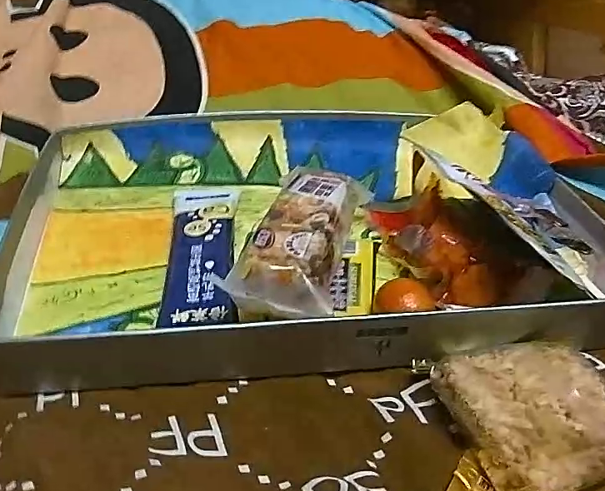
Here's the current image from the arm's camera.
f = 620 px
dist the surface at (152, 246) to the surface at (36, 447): 172 mm
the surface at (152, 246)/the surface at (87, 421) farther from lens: the surface at (152, 246)
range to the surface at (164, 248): 364 mm
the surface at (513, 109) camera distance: 502 mm
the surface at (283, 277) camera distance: 276 mm
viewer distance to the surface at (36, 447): 212 mm
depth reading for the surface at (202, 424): 244 mm
